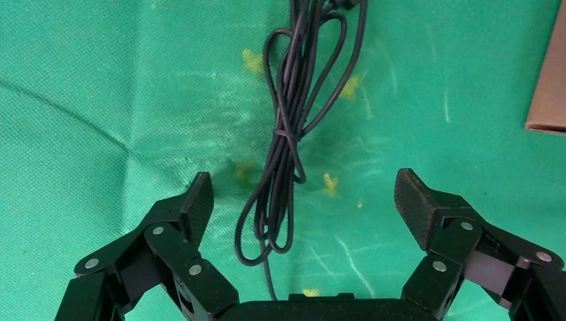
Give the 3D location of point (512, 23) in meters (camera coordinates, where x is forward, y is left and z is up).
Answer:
(0.175, -0.138, 0.085)

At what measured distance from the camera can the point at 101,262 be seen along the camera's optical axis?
0.087 meters

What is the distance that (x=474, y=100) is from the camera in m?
0.183

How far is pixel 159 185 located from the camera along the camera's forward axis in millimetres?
154

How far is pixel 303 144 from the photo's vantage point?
0.544 ft

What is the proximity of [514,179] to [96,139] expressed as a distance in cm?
26.7

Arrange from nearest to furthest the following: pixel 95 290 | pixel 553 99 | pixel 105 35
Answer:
pixel 95 290, pixel 105 35, pixel 553 99

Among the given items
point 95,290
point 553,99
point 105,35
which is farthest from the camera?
point 553,99

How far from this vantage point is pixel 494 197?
20.7cm

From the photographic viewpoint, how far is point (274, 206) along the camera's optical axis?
0.154m

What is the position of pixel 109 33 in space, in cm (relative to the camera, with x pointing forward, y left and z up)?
(13.2, 8.1, 6.0)

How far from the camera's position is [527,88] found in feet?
0.623

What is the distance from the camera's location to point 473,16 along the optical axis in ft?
0.552

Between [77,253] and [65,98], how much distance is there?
8.0cm

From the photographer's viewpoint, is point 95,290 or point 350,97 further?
point 350,97

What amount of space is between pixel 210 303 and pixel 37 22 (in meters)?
0.142

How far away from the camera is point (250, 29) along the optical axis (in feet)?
0.474

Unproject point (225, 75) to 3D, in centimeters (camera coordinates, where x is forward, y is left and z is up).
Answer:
(14.7, 3.0, 4.5)

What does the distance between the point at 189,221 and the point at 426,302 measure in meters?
0.084

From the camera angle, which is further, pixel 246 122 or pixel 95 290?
pixel 246 122

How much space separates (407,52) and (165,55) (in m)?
0.131

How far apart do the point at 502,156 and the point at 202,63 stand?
0.669 feet

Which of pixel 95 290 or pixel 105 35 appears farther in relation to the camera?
pixel 105 35
